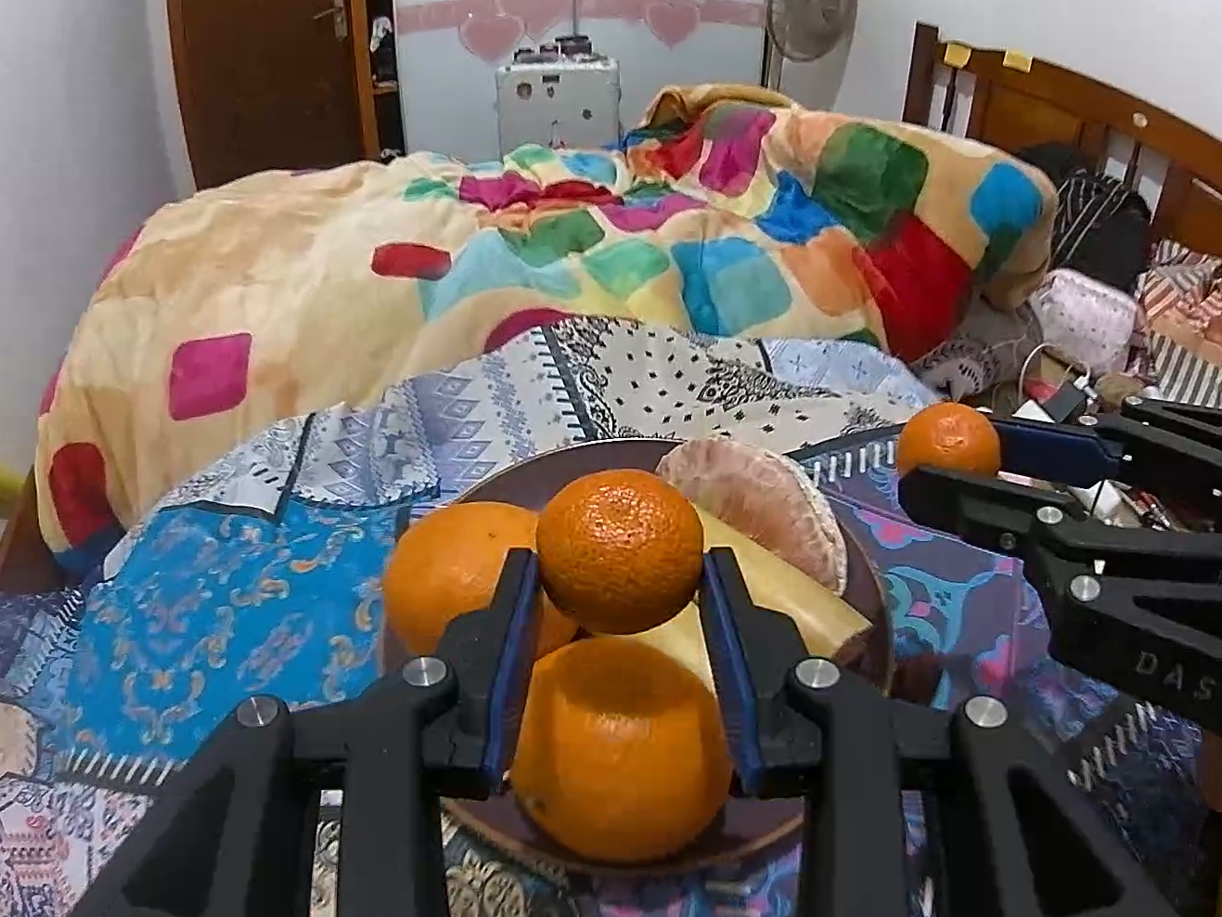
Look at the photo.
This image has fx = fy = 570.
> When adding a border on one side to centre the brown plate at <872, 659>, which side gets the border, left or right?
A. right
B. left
A
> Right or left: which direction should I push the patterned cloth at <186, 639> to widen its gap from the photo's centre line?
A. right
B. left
B
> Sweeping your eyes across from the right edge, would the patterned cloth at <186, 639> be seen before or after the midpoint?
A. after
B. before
A
